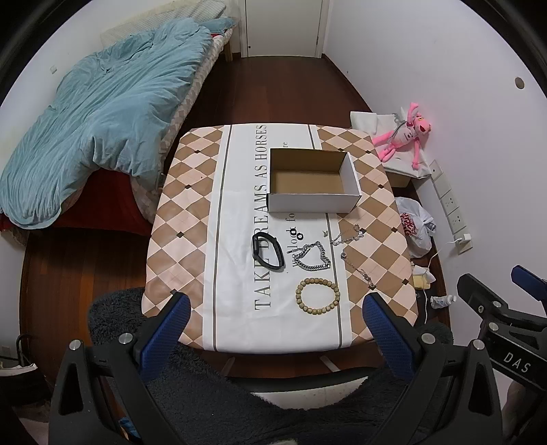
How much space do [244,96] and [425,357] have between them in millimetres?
1722

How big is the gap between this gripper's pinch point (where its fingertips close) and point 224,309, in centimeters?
25.9

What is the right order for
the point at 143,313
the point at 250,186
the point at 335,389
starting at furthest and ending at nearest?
the point at 250,186, the point at 143,313, the point at 335,389

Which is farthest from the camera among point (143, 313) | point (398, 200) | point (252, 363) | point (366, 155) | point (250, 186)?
point (398, 200)

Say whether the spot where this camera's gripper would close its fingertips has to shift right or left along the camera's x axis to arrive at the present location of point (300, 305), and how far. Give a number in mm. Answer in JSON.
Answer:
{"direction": "right", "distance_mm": 46}

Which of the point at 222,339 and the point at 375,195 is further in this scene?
the point at 375,195

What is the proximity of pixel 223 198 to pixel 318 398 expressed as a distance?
17.98 inches

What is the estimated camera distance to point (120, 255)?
2.660 ft

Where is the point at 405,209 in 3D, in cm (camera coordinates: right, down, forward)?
(59.1, -10.7, 81.8)

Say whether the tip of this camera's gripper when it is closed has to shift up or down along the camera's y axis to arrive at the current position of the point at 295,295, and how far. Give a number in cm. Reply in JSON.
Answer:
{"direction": "down", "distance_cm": 7.7}

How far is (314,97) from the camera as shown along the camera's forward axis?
1385 millimetres

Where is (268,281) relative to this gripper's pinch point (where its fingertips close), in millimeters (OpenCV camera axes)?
(-12, 53, 245)

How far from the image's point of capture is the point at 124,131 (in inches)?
15.02

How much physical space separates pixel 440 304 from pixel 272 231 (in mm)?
841

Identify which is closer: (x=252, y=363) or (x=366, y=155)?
(x=366, y=155)

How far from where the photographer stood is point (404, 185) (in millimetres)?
913

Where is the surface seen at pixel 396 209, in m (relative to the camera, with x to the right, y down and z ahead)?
(0.293, -0.056, 0.446)

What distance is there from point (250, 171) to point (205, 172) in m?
0.110

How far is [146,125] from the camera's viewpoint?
421mm

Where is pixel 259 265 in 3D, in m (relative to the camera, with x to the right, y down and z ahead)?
(-0.029, 0.060, 0.387)

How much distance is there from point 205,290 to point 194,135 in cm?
43.9

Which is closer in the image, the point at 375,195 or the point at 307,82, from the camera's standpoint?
the point at 375,195

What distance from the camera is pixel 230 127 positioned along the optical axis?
1.785ft

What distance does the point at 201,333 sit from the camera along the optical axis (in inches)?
13.02

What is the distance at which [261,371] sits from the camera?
0.664 metres

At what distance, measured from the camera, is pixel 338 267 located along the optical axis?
1.276ft

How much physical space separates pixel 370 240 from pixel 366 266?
0.190 feet
